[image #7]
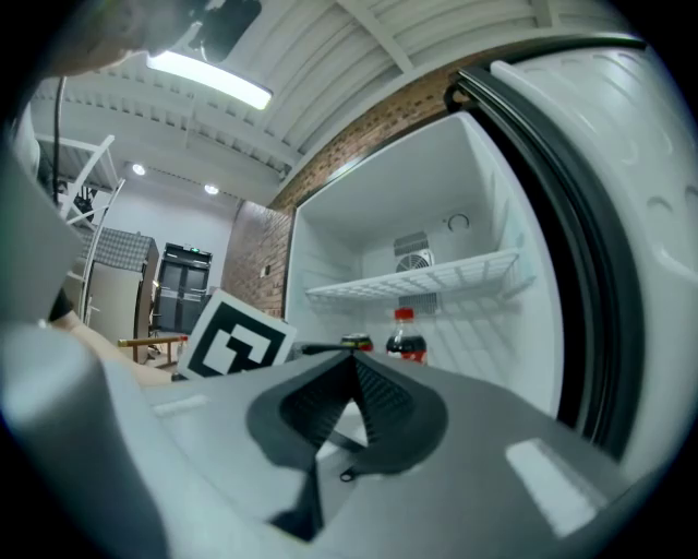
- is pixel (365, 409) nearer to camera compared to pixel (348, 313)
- Yes.
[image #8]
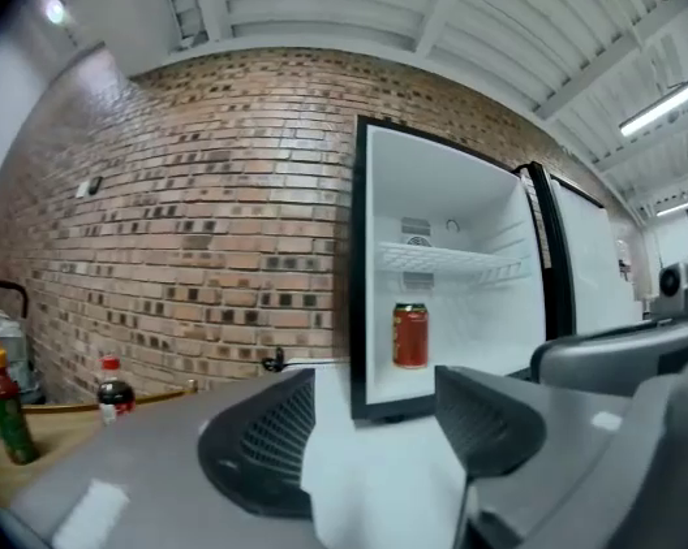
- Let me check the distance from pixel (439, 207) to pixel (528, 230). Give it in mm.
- Around 231 mm.
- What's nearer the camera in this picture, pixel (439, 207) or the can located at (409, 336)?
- The can located at (409, 336).
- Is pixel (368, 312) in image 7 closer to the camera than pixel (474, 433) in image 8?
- No.
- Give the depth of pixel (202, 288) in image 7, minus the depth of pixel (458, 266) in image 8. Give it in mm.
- 3747 mm.
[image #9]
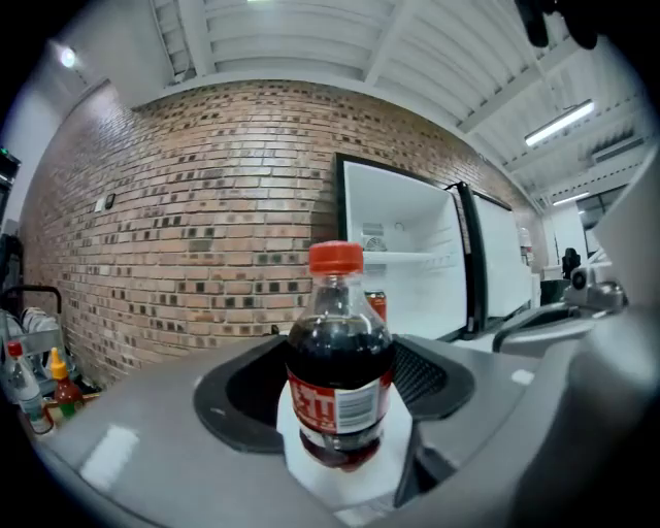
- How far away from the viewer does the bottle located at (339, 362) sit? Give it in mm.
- Around 75 mm.
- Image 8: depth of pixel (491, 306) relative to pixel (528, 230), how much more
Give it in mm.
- Around 97 mm.
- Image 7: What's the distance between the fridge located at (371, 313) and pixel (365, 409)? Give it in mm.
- Around 343 mm.
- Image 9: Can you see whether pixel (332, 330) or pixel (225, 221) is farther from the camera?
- Pixel (225, 221).
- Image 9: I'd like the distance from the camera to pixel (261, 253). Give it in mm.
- Around 615 mm.
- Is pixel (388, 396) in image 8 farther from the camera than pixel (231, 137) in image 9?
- No.
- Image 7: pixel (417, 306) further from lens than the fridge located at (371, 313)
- No.
